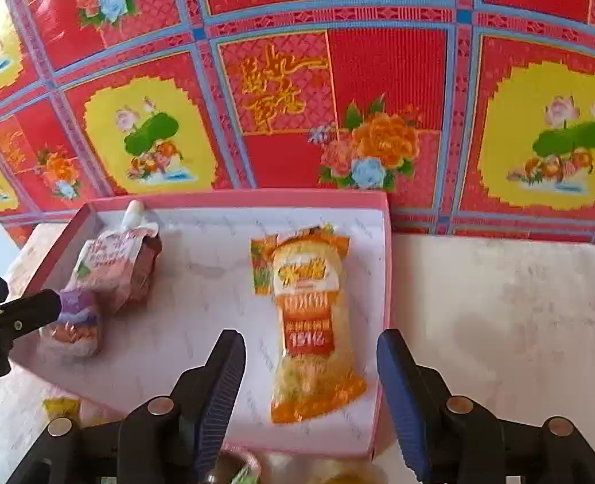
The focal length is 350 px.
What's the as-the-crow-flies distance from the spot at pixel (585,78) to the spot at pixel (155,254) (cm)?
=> Somewhere around 31.4 centimetres.
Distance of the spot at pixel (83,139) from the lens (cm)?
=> It's 25.0 centimetres away.
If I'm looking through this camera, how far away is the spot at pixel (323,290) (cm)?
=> I'd say 18.2 centimetres.
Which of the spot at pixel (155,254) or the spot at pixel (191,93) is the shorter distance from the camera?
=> I'd say the spot at pixel (191,93).
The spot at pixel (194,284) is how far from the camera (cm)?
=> Somewhere near 24.4 centimetres.
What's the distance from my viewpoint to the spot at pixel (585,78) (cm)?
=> I'd estimate 13.3 centimetres.
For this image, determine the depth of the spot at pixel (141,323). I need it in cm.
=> About 22.7 centimetres.
